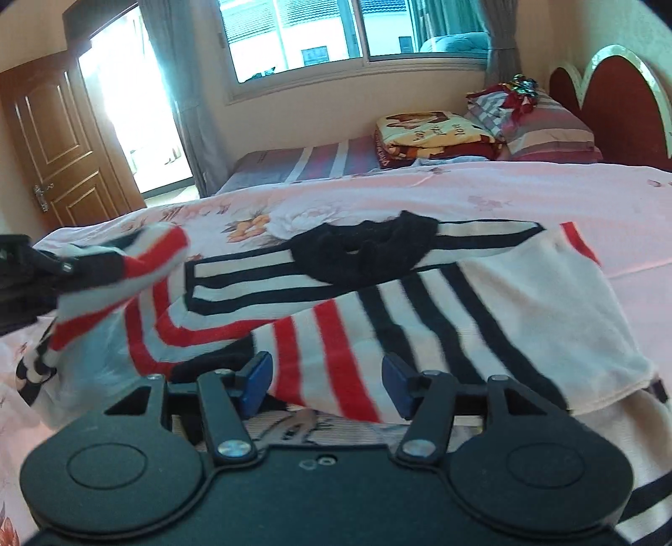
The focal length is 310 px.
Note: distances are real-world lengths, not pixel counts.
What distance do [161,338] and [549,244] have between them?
14.67 inches

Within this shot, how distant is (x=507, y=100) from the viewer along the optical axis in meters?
1.02

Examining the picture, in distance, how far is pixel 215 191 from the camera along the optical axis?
1785 millimetres

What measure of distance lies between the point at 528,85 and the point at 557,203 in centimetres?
126.9

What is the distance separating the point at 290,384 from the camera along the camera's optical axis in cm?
19.5

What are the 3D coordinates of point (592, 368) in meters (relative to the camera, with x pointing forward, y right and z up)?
(0.145, 0.172, -0.054)

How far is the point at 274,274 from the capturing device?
30.6 cm

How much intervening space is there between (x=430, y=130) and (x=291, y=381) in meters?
1.28

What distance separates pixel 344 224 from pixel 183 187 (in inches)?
130.17

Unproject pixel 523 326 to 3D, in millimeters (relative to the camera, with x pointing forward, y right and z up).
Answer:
(191, 137, -30)

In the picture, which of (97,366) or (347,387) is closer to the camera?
(347,387)

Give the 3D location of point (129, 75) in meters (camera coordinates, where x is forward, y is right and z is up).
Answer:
(2.318, -2.205, 2.314)

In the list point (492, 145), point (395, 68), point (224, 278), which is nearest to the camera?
point (224, 278)

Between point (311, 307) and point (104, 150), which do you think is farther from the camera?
point (104, 150)

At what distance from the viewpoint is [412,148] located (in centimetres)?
111.1

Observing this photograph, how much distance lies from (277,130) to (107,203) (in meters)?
1.42

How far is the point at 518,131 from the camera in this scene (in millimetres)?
959

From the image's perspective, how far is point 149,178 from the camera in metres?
3.11

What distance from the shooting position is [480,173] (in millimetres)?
404

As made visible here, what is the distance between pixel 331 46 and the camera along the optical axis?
1518 millimetres

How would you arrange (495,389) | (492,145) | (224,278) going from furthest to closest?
(492,145) > (224,278) > (495,389)

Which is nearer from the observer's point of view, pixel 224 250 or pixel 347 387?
pixel 347 387

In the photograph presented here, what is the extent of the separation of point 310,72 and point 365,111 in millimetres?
401
